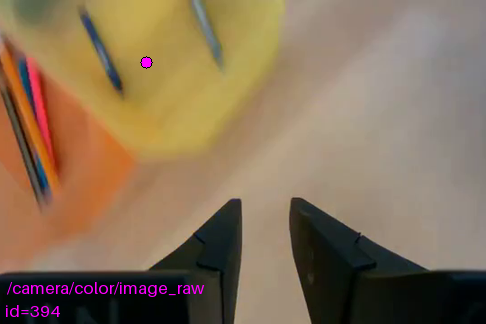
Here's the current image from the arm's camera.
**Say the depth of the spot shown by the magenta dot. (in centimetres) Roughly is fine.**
24

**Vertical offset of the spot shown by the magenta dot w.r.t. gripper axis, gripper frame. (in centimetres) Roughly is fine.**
5 up

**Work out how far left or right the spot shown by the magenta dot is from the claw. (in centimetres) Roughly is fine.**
9 left

